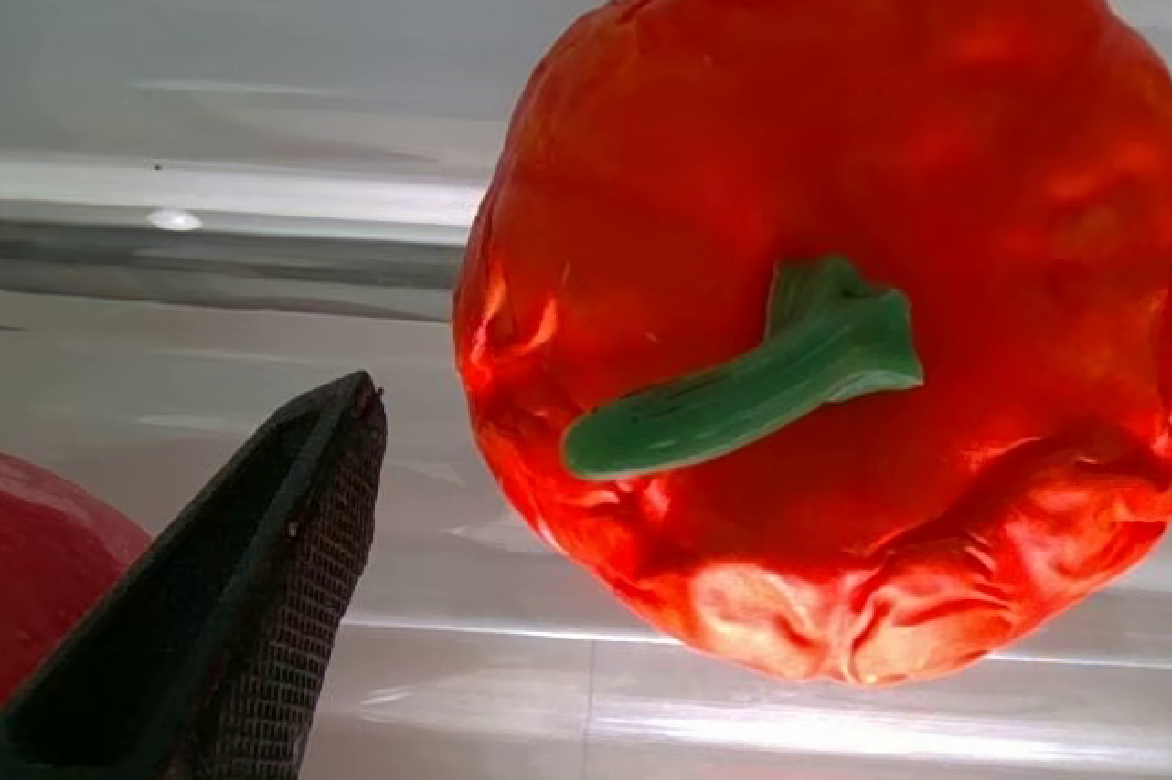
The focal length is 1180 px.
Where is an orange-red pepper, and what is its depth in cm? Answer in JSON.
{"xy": [841, 284], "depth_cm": 9.9}
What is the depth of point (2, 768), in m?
0.071
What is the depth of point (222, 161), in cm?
17.0
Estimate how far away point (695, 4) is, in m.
0.106
